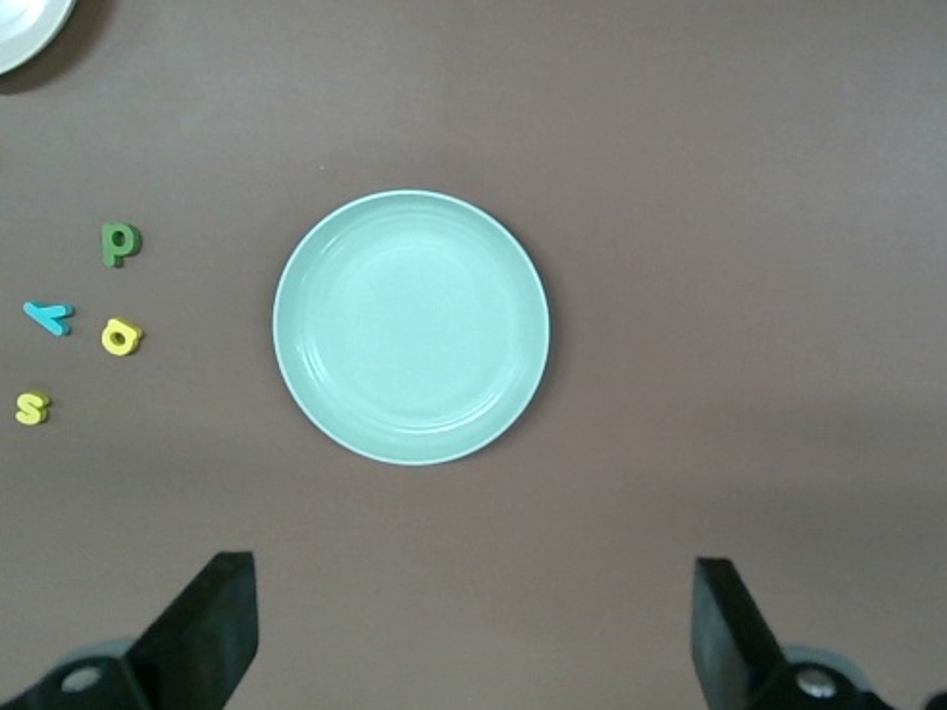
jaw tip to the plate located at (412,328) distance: 0.399 m
